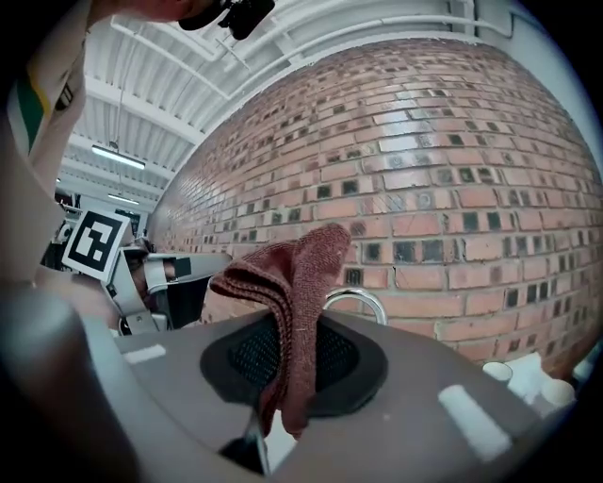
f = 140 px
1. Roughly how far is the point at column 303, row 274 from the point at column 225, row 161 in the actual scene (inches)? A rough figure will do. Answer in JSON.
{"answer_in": 41}
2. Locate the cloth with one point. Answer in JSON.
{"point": [292, 312]}
